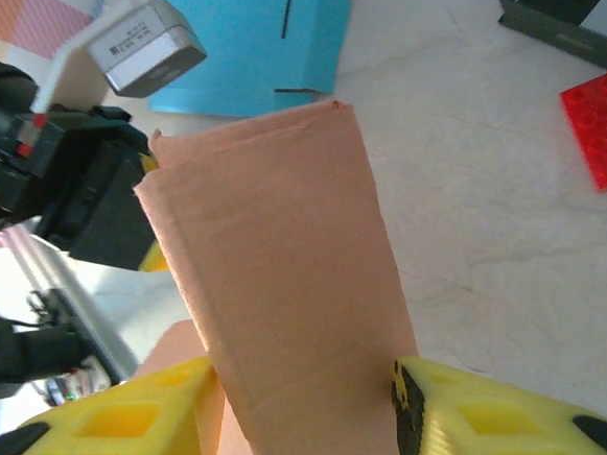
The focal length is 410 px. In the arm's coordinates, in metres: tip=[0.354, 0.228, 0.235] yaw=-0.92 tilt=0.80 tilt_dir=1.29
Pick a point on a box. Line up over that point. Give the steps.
Box: pixel (284, 254)
Spot straight below the gripper: (306, 378)
Gap right in the picture ≈ 0.003 m
Gap up in the picture ≈ 0.027 m
Picture right, in the arm's axes = (cos(yaw), sin(yaw)) = (cos(-0.92), sin(-0.92)) = (0.606, -0.796)
Picture up, in the arm's axes = (-sin(yaw), cos(yaw)) = (0.796, 0.606)
Move = gap right × picture right + gap up × picture up = 0.003 × (0.606, -0.796) + 0.027 × (0.796, 0.606) = (0.023, 0.014) m
New position = tip + move = (0.354, 0.228) + (0.023, 0.014) = (0.377, 0.242) m
Distance to move = √(0.023² + 0.014²) = 0.027 m
Lined up to begin with (within 0.02 m)? 0.027 ≥ 0.02, so no
